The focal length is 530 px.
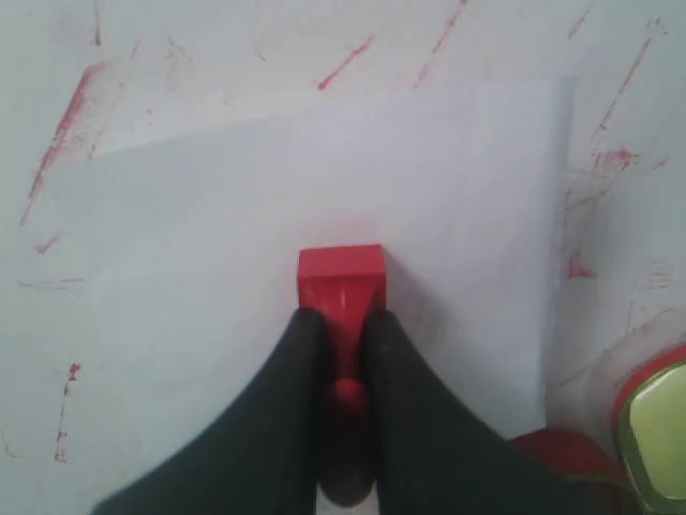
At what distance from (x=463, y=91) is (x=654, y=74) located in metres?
0.05

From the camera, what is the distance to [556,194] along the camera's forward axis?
15.6 cm

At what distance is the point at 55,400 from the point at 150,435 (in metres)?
0.03

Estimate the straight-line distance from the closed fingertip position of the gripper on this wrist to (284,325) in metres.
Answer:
0.05

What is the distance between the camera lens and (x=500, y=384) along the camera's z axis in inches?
6.98

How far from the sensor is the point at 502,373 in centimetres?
17.6

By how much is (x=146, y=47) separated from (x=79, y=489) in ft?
0.48

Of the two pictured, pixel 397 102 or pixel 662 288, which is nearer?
pixel 397 102

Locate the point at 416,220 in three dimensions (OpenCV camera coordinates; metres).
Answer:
(0.022, -0.004, 0.156)

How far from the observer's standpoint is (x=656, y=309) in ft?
0.56

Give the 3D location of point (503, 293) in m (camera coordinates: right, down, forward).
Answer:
(0.051, 0.018, 0.166)

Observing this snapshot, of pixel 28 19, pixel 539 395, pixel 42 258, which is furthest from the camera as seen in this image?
pixel 539 395

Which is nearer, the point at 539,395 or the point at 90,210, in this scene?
the point at 90,210

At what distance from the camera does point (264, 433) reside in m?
0.08

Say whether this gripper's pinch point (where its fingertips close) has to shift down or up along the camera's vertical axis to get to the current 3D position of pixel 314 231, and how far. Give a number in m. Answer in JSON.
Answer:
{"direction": "up", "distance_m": 0.033}

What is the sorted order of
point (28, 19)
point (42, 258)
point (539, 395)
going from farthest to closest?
point (539, 395) > point (42, 258) > point (28, 19)

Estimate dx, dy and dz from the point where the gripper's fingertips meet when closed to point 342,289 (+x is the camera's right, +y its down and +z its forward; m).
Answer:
(0.001, -0.020, -0.007)

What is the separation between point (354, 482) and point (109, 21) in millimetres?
123

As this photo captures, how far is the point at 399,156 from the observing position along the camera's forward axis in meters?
0.15

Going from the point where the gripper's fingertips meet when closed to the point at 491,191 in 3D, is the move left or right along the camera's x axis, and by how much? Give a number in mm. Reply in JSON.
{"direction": "right", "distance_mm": 44}

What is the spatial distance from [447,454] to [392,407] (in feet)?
0.05

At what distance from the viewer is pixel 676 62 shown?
0.15m

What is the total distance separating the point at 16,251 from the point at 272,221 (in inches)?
2.87

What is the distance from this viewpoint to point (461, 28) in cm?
13.9

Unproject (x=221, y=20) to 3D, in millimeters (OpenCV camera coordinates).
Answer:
(-30, -54, 135)

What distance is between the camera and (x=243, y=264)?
0.517 ft
